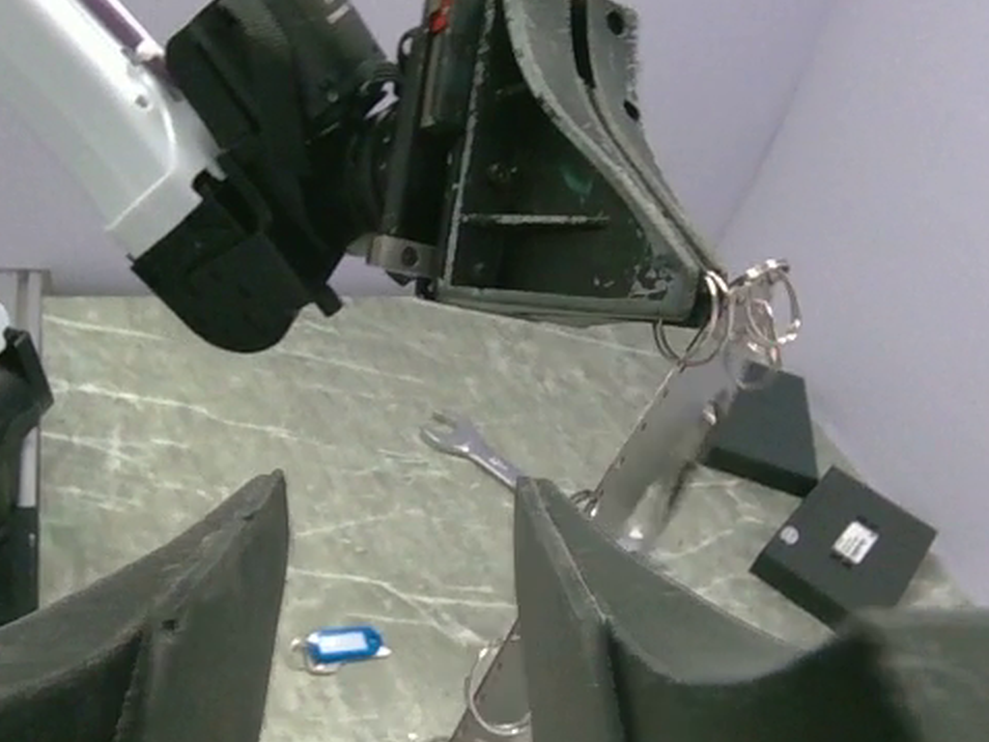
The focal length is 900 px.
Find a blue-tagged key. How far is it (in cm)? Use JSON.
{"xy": [351, 643], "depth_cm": 57.0}
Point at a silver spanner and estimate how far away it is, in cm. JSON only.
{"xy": [455, 436], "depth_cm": 74.9}
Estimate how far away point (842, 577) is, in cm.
68.9
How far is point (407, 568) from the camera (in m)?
0.633
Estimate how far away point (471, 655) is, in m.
0.589
